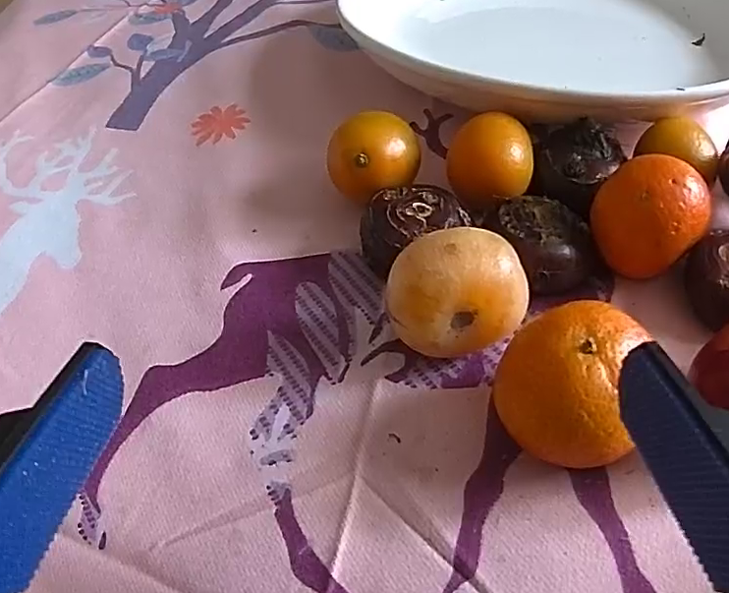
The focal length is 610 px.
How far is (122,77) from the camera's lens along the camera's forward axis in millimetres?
345

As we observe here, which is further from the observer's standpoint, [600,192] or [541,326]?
[600,192]

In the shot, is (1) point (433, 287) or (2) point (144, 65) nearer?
(1) point (433, 287)

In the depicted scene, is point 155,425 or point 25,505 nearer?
point 25,505

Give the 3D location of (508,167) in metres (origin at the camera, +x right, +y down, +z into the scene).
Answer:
(0.054, -0.047, 0.216)

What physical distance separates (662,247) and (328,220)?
129 mm

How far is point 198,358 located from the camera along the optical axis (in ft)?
0.666

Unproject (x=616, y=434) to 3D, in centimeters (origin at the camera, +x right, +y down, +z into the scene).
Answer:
(6.3, 3.7, 14.1)

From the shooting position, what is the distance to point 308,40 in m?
0.348

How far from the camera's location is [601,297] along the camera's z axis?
0.203 meters

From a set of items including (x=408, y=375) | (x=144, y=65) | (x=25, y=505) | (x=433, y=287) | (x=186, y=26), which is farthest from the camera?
(x=186, y=26)

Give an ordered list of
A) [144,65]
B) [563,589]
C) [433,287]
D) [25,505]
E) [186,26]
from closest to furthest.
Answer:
[25,505] < [563,589] < [433,287] < [144,65] < [186,26]

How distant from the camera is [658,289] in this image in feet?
0.659

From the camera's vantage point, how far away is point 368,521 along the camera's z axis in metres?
0.161

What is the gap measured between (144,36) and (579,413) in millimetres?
388

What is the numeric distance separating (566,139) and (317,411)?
140 millimetres

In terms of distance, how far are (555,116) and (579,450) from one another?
139 millimetres

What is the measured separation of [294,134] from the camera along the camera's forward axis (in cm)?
28.3

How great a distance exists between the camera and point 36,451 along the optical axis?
0.083m

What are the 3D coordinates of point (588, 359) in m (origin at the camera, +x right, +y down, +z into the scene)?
(0.055, 0.017, 0.144)

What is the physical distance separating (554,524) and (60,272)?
8.20 inches

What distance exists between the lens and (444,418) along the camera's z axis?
18.1 centimetres

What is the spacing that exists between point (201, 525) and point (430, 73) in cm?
18.9
